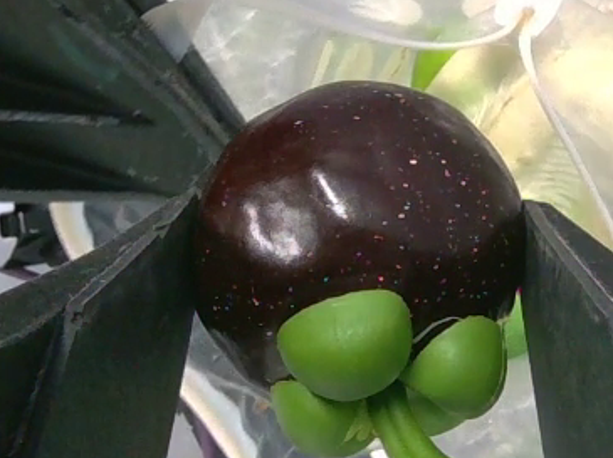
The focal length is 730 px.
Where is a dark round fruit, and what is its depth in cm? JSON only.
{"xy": [358, 190], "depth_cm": 11.6}
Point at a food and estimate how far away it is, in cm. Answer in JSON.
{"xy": [358, 240], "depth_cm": 11.3}
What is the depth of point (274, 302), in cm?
11.5
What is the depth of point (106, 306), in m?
0.093
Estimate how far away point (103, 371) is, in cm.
9.2
